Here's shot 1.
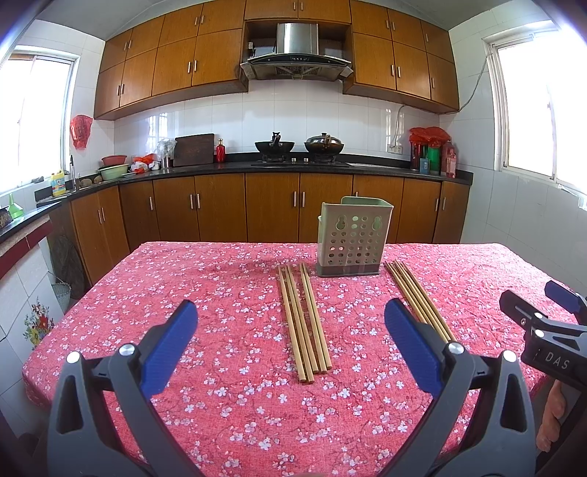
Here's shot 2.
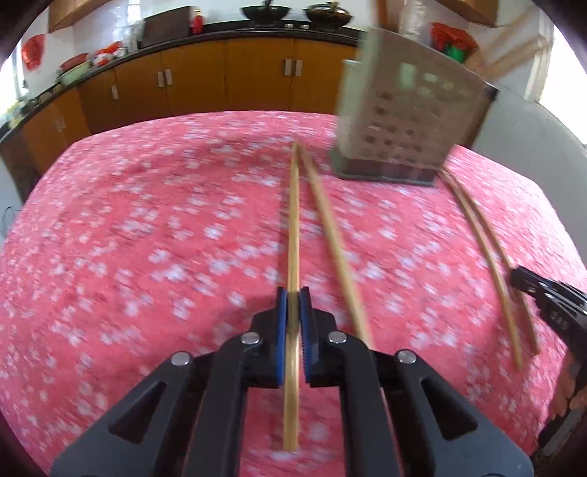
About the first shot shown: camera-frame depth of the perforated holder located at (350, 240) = 0.4 metres.
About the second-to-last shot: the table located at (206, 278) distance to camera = 0.4 metres.
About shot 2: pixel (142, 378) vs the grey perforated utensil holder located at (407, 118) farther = The grey perforated utensil holder located at (407, 118).
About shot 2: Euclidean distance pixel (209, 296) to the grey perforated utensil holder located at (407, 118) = 0.2 metres.
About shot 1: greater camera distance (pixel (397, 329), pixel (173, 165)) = Pixel (173, 165).
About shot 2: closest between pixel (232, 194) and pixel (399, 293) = Pixel (399, 293).
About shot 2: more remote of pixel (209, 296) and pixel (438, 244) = Pixel (438, 244).
